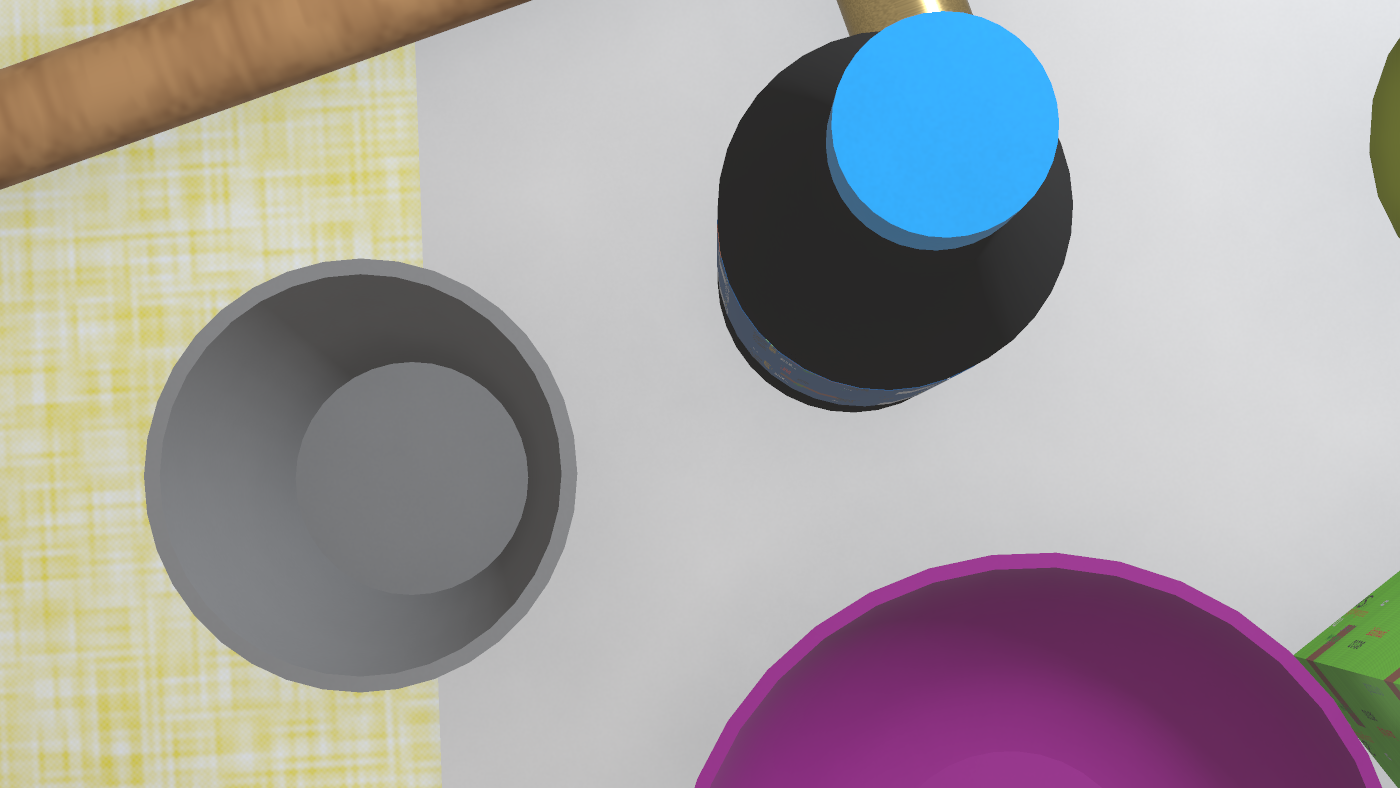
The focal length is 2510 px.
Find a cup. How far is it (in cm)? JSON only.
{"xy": [360, 475], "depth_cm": 55.6}
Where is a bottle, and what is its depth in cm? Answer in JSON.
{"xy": [892, 211], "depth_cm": 33.0}
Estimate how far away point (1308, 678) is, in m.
0.504
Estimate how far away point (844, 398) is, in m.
0.491
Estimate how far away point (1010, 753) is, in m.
0.553
